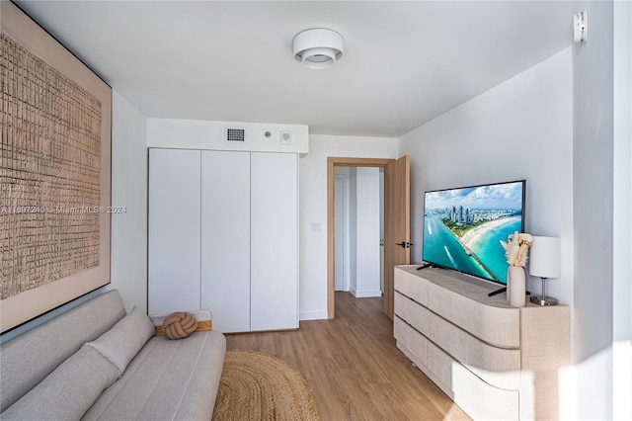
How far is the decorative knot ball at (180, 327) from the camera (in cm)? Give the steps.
Edge pixels: (162, 325), (198, 325)
True size ~ 28.1 cm
Apparent size = 198 - 162 = 36 px
Focal length ~ 330 px
Depth = focal length * true size / apparent size = 330 * 28.1 / 36 = 257.6 cm
